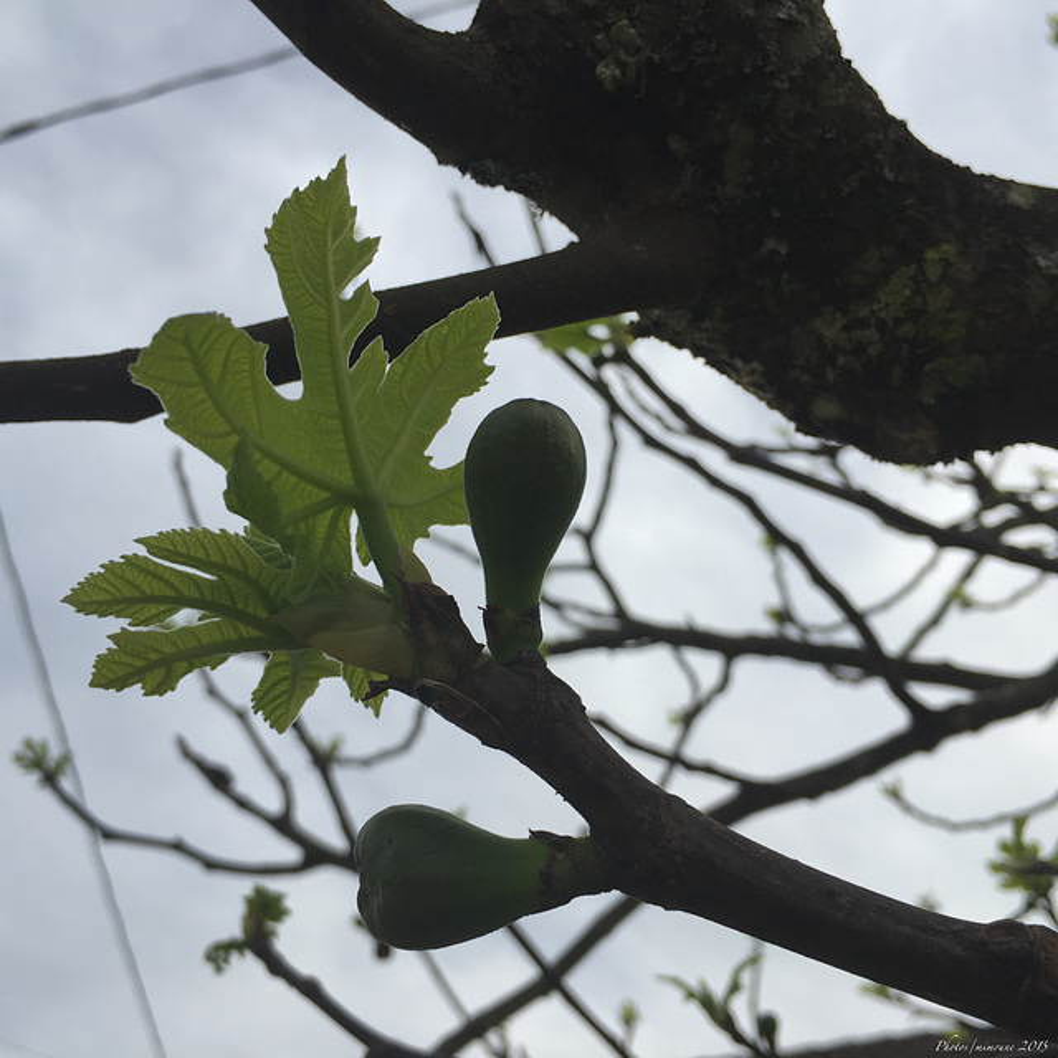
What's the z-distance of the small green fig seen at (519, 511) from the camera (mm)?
271 millimeters.

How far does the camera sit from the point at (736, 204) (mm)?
333 millimeters.

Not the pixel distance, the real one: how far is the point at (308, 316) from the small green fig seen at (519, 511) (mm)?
48 millimeters.

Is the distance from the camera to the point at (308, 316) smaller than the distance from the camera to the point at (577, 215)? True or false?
True.

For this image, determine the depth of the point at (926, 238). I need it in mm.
329 millimeters.

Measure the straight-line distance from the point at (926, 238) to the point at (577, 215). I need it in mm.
69 millimeters.

